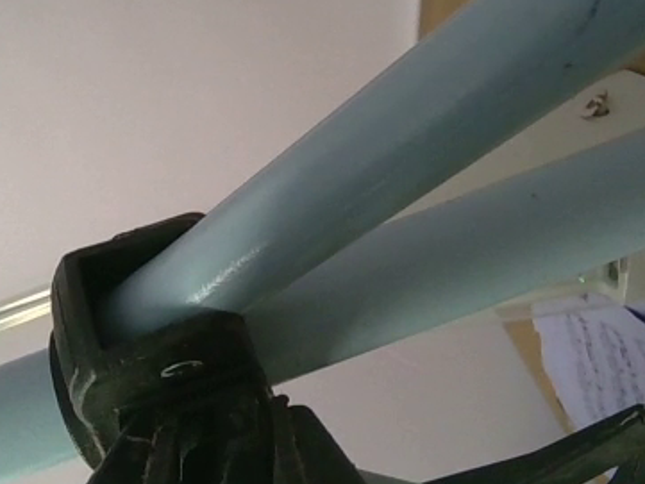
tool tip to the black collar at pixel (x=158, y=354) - 0.019 m
